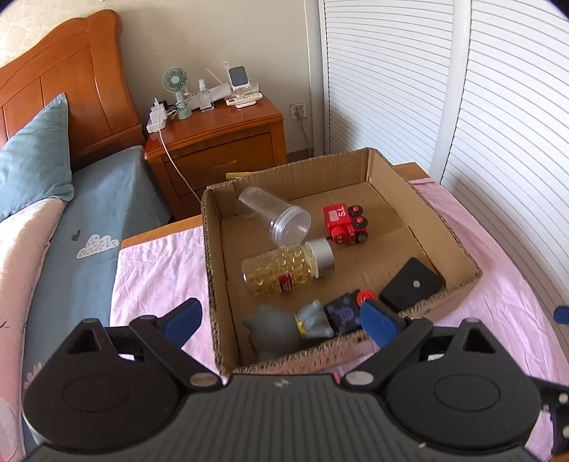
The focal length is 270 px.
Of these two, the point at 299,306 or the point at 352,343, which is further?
the point at 299,306

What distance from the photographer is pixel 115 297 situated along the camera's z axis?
1.042 feet

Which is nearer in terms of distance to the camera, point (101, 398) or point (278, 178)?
point (101, 398)

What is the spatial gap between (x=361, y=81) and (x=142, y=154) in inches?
32.91

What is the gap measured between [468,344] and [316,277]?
0.637 feet

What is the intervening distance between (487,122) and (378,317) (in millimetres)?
550

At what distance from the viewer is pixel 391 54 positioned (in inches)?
24.12

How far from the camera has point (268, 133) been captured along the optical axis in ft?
2.745

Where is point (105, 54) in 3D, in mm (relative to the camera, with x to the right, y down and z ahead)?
(-626, -656, 608)

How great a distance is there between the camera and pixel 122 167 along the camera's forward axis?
0.734 metres

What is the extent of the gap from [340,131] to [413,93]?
566mm

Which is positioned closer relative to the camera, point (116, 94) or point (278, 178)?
point (278, 178)

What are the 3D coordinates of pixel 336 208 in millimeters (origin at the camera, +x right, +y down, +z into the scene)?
(69, -37, 324)

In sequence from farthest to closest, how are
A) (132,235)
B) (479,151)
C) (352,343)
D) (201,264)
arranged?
(132,235) → (479,151) → (201,264) → (352,343)

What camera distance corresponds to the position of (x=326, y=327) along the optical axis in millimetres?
215

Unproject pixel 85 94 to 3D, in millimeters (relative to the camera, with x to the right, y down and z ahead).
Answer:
(-711, -525, 659)

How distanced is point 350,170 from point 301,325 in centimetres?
25.2

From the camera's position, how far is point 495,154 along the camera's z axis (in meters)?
0.400

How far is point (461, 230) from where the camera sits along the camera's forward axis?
1.065 feet

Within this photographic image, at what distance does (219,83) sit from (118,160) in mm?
549

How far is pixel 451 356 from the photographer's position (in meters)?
0.061

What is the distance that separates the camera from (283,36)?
36.22 inches

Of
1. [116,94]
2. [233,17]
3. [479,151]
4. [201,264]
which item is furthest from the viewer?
[233,17]
